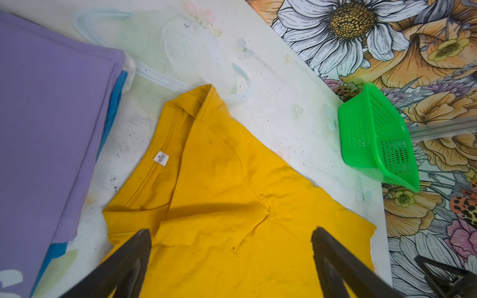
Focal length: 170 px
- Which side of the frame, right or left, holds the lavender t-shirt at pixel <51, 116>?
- Left
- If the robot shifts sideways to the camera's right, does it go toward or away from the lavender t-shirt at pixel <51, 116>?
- Away from
